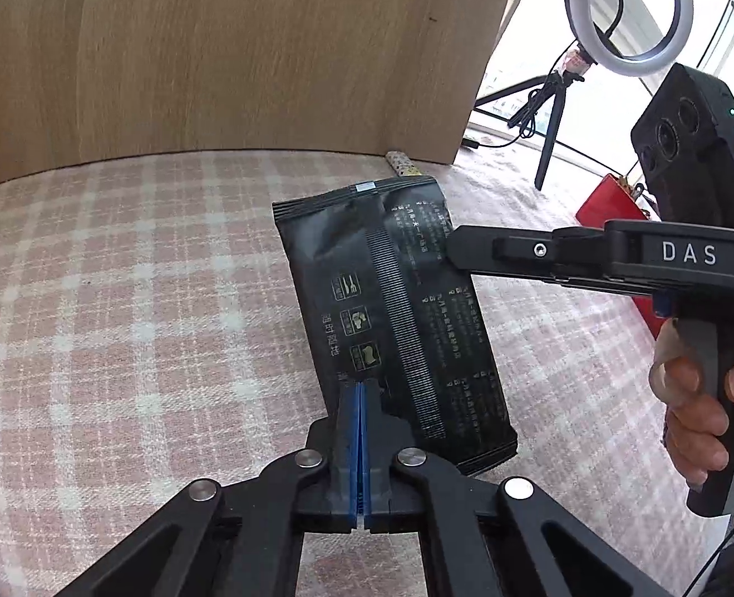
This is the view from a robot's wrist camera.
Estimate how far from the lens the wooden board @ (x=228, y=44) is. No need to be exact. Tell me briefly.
Close to 19cm.
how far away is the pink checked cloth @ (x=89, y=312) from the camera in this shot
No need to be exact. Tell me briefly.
14cm from the camera.
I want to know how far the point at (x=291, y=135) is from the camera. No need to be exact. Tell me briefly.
About 27cm.
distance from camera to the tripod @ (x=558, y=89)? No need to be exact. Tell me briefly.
Close to 36cm.
